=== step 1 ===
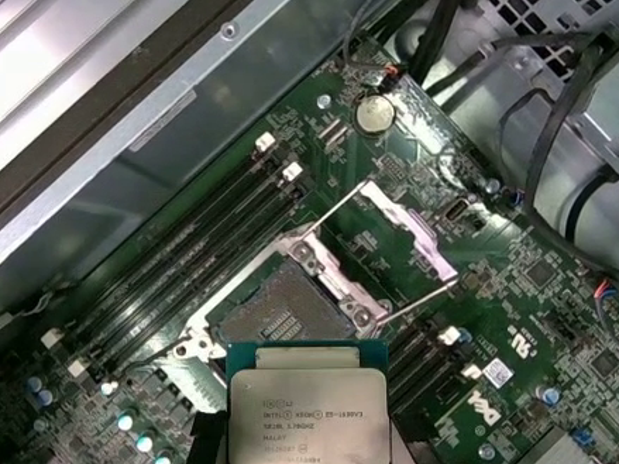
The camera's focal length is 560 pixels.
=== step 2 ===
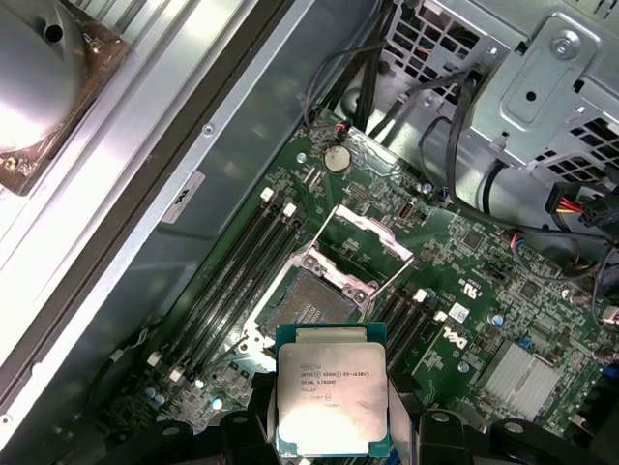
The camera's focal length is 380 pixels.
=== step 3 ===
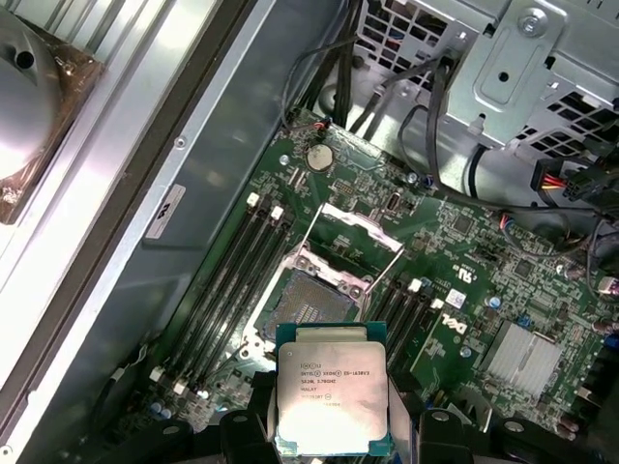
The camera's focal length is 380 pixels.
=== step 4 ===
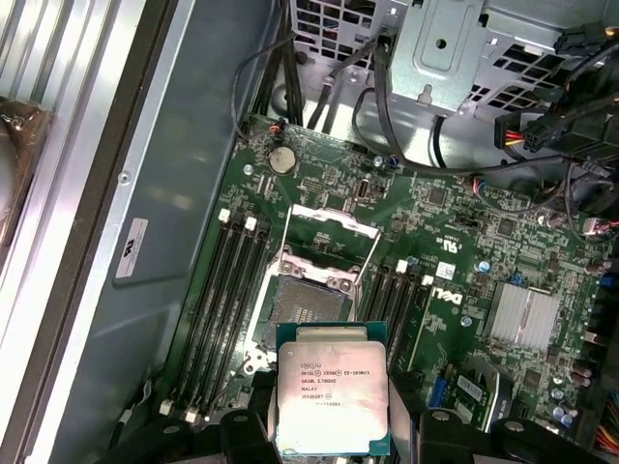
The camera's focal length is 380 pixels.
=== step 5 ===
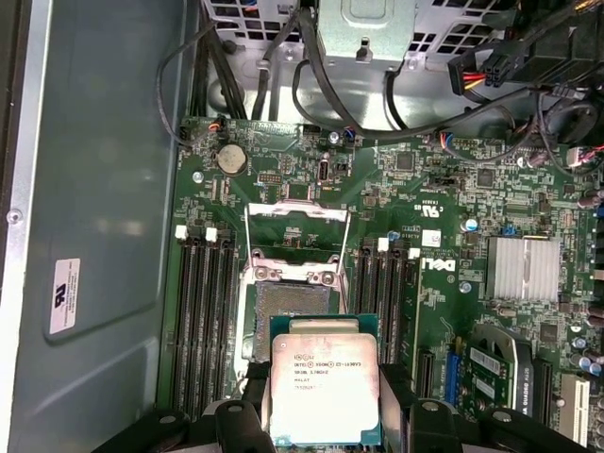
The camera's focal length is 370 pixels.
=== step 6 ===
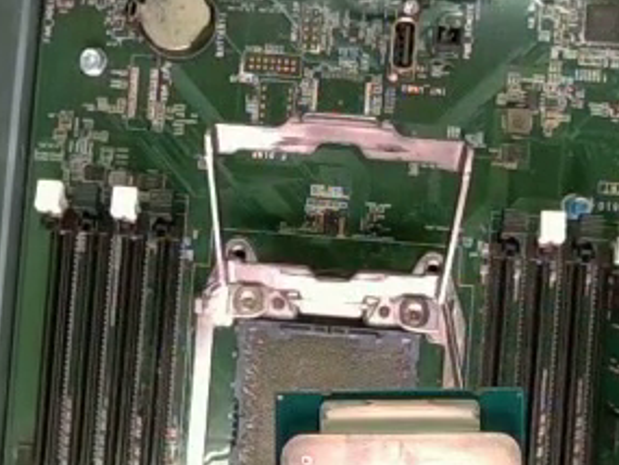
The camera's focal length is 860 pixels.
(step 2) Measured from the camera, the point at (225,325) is 295 millimeters away.
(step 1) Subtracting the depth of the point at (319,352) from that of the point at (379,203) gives 141 millimeters.
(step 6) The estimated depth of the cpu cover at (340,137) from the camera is 244 millimeters.
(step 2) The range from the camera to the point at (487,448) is 101 millimeters.
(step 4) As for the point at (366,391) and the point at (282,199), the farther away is the point at (282,199).
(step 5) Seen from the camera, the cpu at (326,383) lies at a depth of 144 millimeters.
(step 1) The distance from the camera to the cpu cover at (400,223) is 301 millimeters.
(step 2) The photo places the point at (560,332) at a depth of 294 millimeters.
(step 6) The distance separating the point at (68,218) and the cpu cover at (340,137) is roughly 79 millimeters.
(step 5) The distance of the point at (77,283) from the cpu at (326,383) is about 116 millimeters.
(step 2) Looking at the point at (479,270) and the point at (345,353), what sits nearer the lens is the point at (345,353).
